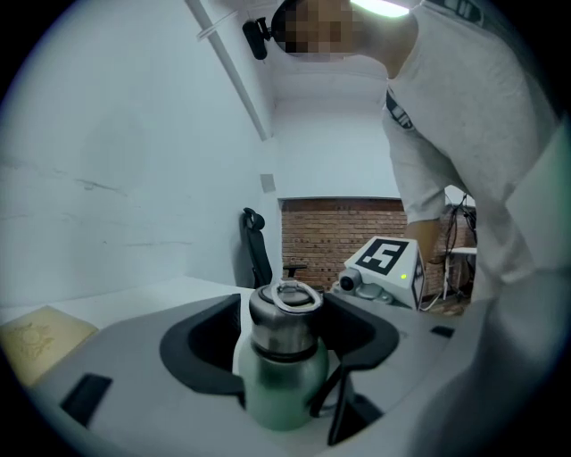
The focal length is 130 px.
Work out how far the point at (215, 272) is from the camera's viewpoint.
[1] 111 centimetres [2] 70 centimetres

2

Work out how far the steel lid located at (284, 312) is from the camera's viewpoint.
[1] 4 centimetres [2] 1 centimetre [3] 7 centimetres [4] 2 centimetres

3

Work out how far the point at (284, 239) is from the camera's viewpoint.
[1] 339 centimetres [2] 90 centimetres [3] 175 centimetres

3

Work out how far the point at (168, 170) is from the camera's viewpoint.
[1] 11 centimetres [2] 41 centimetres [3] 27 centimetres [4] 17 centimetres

2

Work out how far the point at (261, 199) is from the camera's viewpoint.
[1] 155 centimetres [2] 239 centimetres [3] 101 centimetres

1

